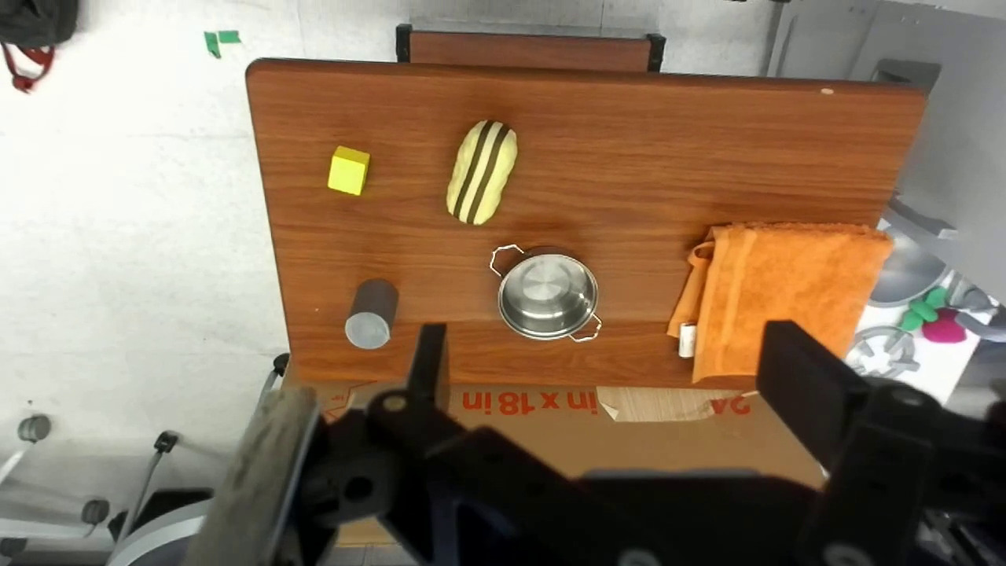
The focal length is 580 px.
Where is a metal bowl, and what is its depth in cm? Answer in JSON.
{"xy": [550, 284], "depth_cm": 59.4}
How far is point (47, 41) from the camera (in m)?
1.09
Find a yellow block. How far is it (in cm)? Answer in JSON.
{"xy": [347, 174], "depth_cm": 50.9}
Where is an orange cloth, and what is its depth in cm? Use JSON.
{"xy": [776, 272], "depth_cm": 54.1}
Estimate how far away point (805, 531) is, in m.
0.07
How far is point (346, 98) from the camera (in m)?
0.50
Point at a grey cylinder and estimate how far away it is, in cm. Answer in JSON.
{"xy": [375, 303], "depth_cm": 57.4}
